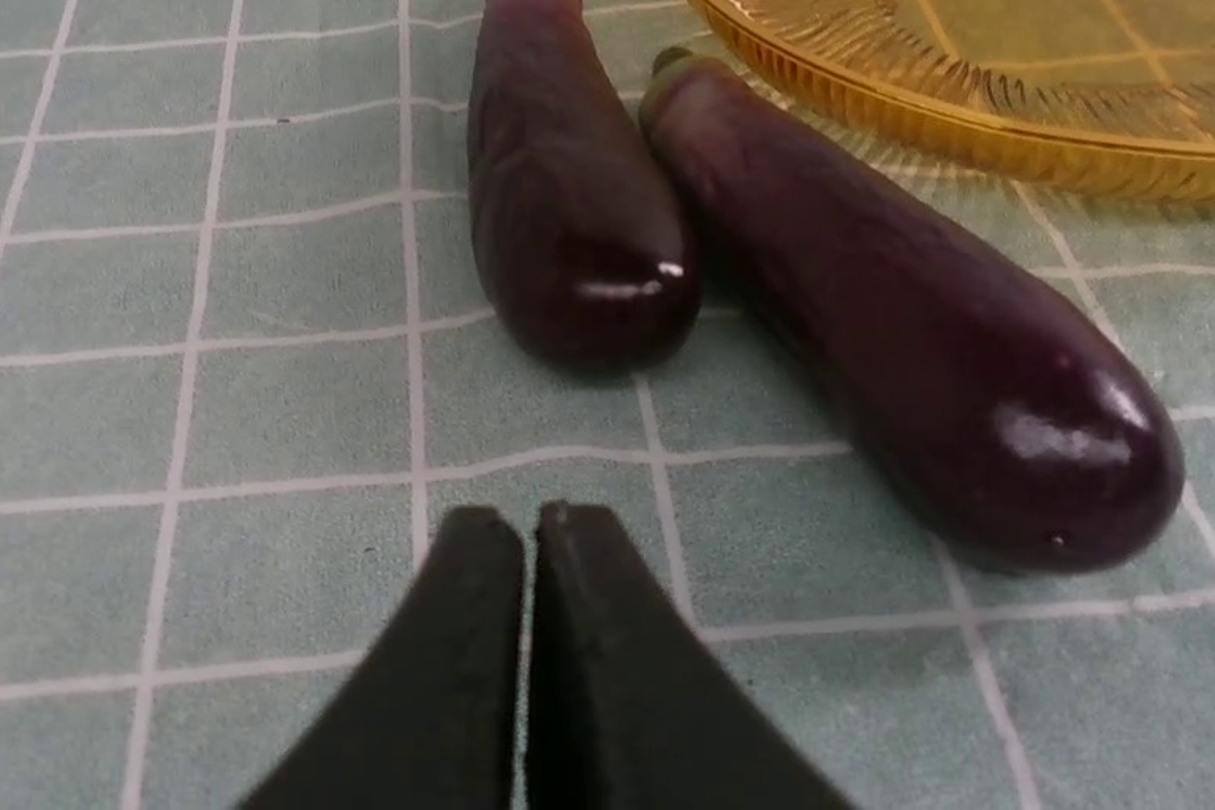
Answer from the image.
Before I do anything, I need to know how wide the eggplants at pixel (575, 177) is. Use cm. 3.6
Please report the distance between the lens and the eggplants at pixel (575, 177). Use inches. 10.6
